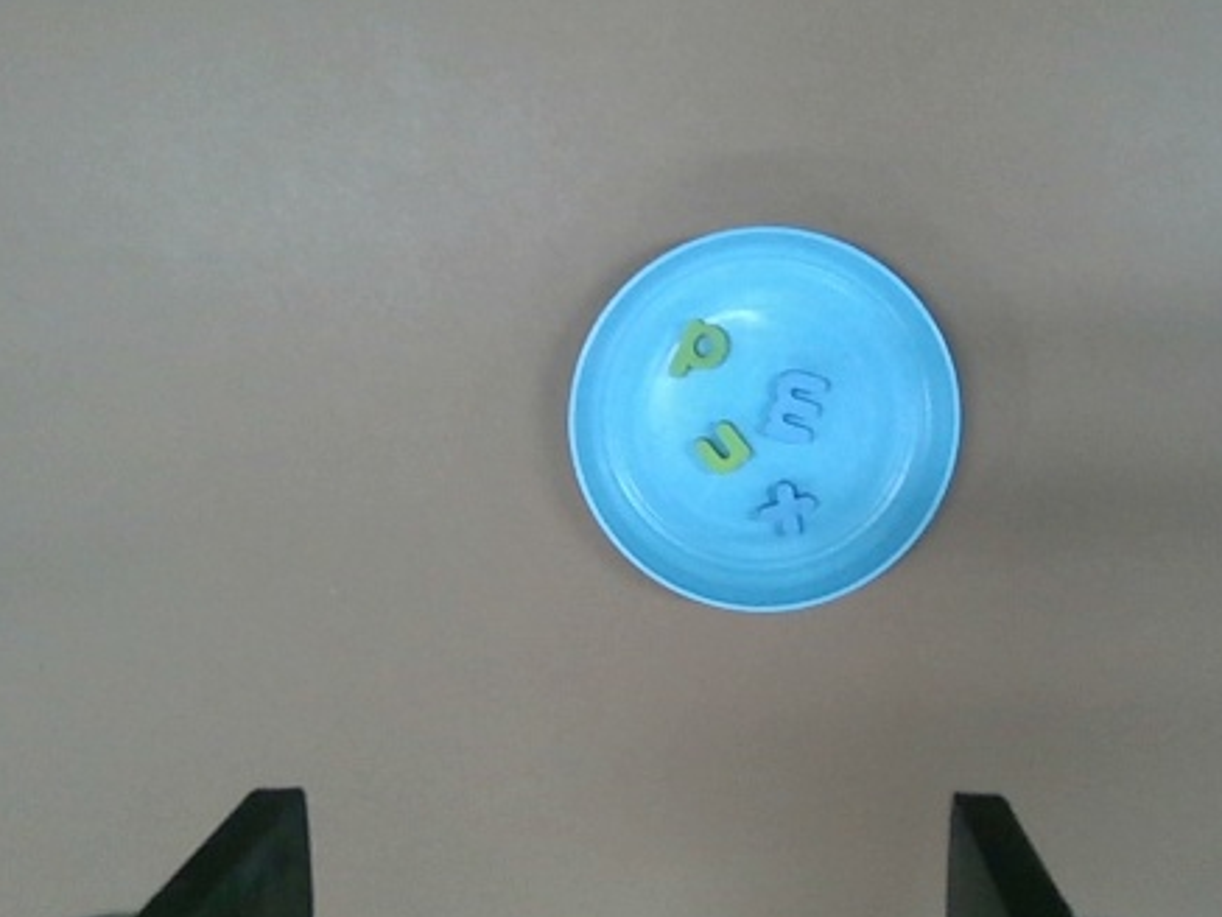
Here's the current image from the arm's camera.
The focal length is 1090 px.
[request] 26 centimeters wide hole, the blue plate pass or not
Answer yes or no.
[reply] yes
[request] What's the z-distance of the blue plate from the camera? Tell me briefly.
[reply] About 57.4 centimeters.
